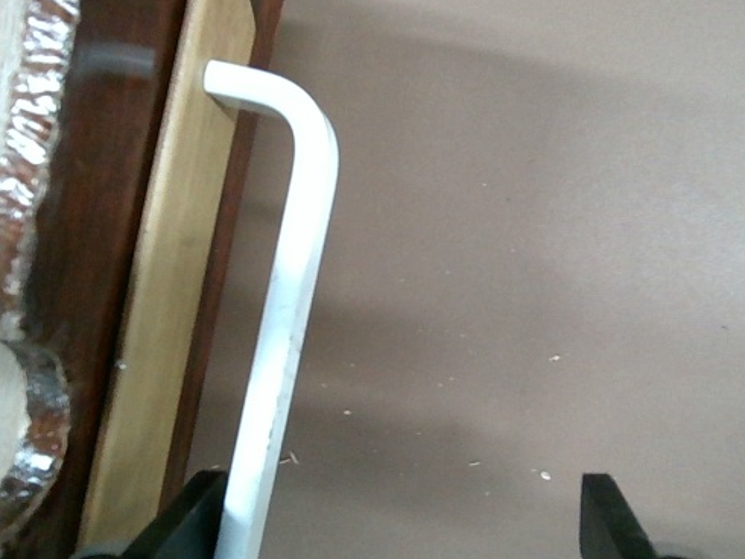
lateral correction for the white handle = left
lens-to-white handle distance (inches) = 5.3
